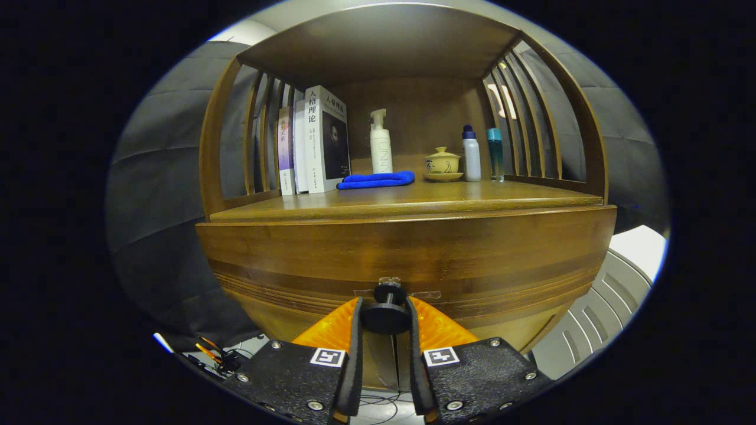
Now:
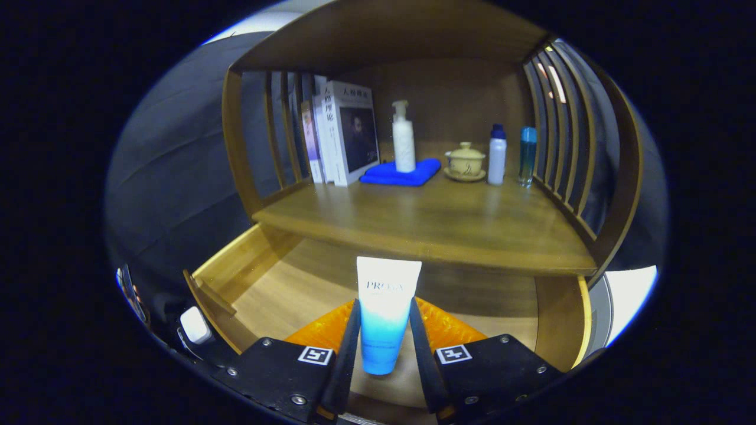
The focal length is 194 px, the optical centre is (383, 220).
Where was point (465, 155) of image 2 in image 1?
[444, 154]
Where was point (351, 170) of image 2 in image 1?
[327, 177]
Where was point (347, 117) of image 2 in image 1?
[327, 123]
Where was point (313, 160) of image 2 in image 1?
[284, 170]
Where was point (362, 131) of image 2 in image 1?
[338, 141]
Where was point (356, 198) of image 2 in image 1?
[342, 194]
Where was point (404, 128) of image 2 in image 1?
[382, 135]
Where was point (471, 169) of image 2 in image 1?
[451, 167]
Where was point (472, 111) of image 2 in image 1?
[440, 124]
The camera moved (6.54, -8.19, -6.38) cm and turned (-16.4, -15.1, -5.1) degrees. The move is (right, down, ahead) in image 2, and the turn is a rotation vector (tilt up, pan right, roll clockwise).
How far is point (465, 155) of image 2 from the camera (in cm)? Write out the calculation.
Match in image 1: (444, 154)
Lens distortion: too large to triangulate
Estimated depth ≈ 31.1 cm
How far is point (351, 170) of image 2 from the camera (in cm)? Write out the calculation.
Match in image 1: (327, 177)
Lens distortion: too large to triangulate
Estimated depth ≈ 39.1 cm
